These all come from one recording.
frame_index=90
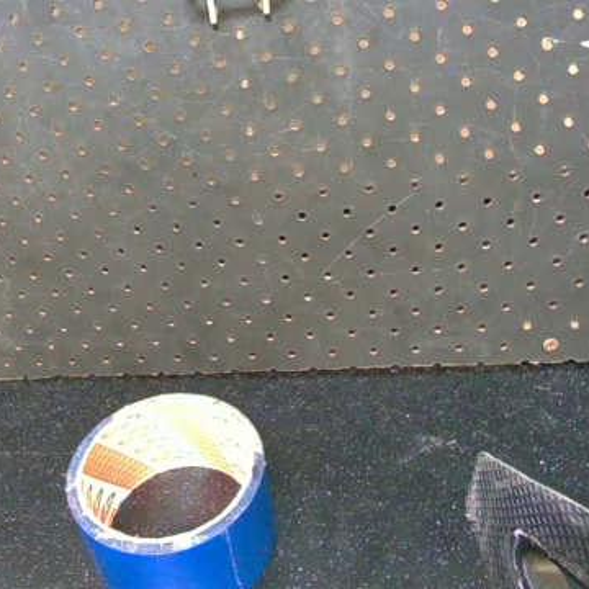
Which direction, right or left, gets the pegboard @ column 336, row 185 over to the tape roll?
left

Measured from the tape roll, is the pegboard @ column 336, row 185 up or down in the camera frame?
up

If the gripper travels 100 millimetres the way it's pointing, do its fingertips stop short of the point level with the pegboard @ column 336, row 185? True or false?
true

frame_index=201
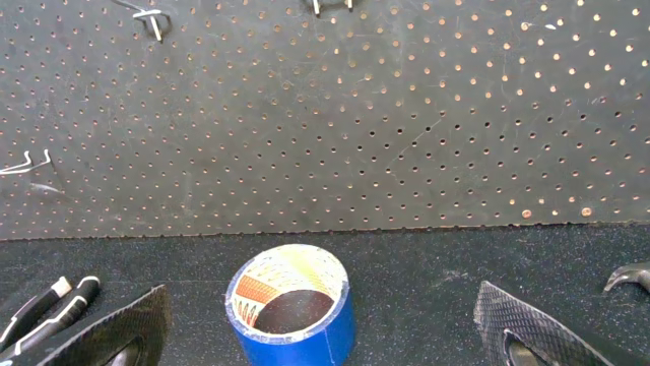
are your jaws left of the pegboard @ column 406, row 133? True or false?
true

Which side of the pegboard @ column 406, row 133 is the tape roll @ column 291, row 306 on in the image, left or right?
left

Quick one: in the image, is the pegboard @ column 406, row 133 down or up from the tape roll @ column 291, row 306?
up

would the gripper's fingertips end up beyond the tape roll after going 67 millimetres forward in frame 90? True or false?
false

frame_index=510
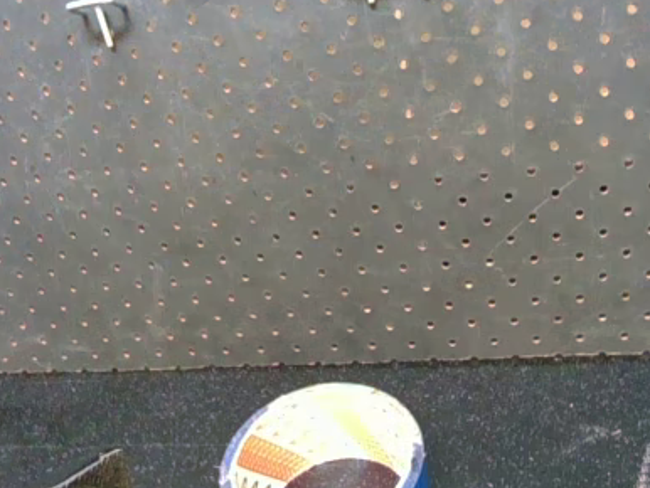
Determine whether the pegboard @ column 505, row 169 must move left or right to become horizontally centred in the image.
left

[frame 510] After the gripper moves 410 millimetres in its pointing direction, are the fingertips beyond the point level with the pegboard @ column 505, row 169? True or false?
true

